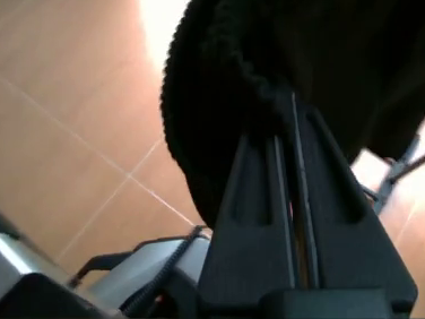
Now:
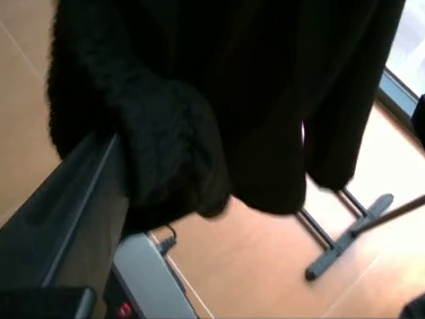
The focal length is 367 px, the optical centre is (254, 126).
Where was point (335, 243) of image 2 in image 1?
[377, 195]
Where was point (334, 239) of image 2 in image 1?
[375, 191]
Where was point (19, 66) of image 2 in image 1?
[26, 108]
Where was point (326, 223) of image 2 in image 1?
[363, 178]
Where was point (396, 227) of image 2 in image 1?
out of view
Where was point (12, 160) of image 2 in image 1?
[51, 200]
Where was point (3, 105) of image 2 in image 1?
[24, 151]
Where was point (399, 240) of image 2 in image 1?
out of view
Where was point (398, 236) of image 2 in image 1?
out of view
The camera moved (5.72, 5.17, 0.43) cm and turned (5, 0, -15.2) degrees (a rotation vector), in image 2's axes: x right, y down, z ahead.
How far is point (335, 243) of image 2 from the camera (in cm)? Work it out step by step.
Match in image 1: (377, 195)
Lens distortion: small
Corrected for the turn = (377, 195) rotated by (-5, 0, 15.2) degrees = (353, 259)
Parallax in x = 353 − 335 = 18 px
Pixels from centre = 353 − 254 = 99 px
Depth = (focal length × move right − pixels from centre × move ahead) ÷ parallax = (367 × 5.72 − 99 × 0.43) ÷ 18 = (2099.24 − 42.57) ÷ 18 = 2056.67 ÷ 18 = 114.3 cm
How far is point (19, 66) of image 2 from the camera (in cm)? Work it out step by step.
Match in image 1: (26, 108)
Lens distortion: small
Corrected for the turn = (26, 108) rotated by (-5, 0, 15.2) degrees = (36, 81)
Parallax in x = 36 − 19 = 17 px
Pixels from centre = 36 − 254 = -218 px
Depth = (focal length × move right − pixels from centre × move ahead) ÷ parallax = (367 × 5.72 − (-218) × 0.43) ÷ 17 = (2099.24 − (-93.74)) ÷ 17 = 2192.98 ÷ 17 = 129.0 cm
